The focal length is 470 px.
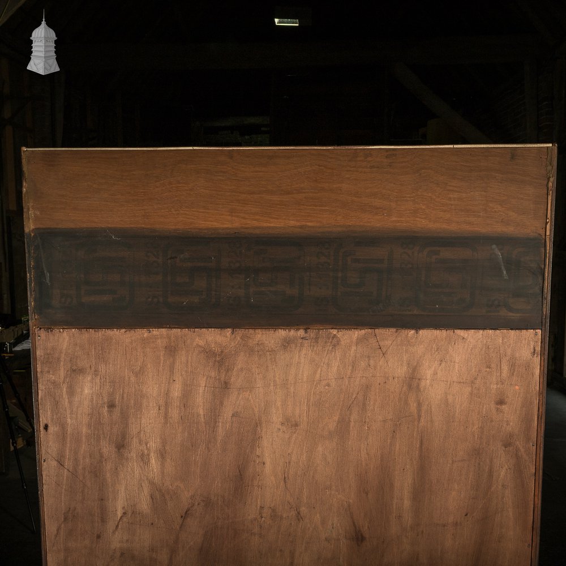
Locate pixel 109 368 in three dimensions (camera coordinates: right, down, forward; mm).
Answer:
(-490, 241, 1342)

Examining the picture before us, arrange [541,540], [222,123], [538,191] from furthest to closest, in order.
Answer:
[222,123] → [541,540] → [538,191]

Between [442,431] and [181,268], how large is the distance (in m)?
0.86

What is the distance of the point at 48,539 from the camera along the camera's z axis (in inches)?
53.9

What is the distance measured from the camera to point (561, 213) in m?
4.95

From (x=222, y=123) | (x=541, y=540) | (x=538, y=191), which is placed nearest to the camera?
(x=538, y=191)

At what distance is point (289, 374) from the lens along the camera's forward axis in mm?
1343

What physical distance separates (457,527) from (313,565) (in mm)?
424

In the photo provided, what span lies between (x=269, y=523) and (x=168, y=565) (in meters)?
0.32

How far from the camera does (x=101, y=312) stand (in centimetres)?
134

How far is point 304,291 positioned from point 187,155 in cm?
49

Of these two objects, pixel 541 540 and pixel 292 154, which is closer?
pixel 292 154

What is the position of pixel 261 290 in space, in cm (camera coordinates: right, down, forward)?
(-6, 2, 133)

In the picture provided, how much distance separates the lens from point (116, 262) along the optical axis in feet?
4.33

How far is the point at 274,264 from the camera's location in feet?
4.33

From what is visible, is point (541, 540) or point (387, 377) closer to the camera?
point (387, 377)

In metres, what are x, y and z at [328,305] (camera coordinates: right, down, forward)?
(0.13, 0.06, 1.34)

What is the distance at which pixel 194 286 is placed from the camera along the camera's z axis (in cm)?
133

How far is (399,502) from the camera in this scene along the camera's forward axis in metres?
1.35

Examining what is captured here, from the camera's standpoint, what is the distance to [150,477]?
136 centimetres

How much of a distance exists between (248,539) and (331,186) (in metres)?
1.03

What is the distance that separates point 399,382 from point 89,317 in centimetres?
89

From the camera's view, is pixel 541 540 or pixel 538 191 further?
pixel 541 540
